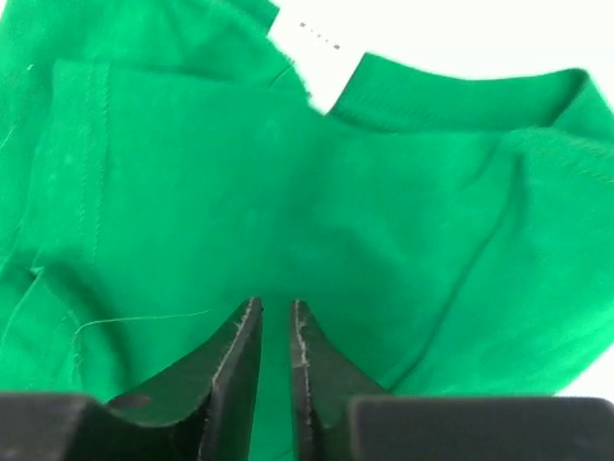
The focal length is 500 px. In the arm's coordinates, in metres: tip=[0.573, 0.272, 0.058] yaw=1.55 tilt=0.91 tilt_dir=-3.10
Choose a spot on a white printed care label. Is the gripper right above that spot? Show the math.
White printed care label: pixel (324, 59)
Going straight down, the gripper lands at: (282, 305)
Offset right in the picture ≈ 0.014 m
Offset up in the picture ≈ 0.087 m
Picture right, in the arm's axes = (cos(yaw), sin(yaw)) = (cos(1.55), sin(1.55)) = (0.021, 1.000)
Picture up, in the arm's axes = (-sin(yaw), cos(yaw)) = (-1.000, 0.021)
Move = offset right · picture right + offset up · picture up = 0.014 · (0.021, 1.000) + 0.087 · (-1.000, 0.021) = (-0.087, 0.016) m
New position = tip + move = (0.573, 0.272) + (-0.087, 0.016) = (0.486, 0.288) m
Distance to move = √((-0.087)² + 0.016²) = 0.088 m
Lined up (within 0.02 m)? 0.088 ≥ 0.02, so no
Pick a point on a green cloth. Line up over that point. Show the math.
Green cloth: pixel (143, 176)
Going straight down, the gripper lands at: (282, 305)
Offset right in the picture ≈ -0.050 m
Offset up in the picture ≈ 0.045 m
Picture right, in the arm's axes = (cos(yaw), sin(yaw)) = (cos(1.55), sin(1.55)) = (0.021, 1.000)
Picture up, in the arm's axes = (-sin(yaw), cos(yaw)) = (-1.000, 0.021)
Move = offset right · picture right + offset up · picture up = -0.050 · (0.021, 1.000) + 0.045 · (-1.000, 0.021) = (-0.046, -0.049) m
New position = tip + move = (0.573, 0.272) + (-0.046, -0.049) = (0.527, 0.223) m
Distance to move = √((-0.046)² + (-0.049)²) = 0.067 m
Lined up already (within 0.02 m)? 0.067 ≥ 0.02, so no
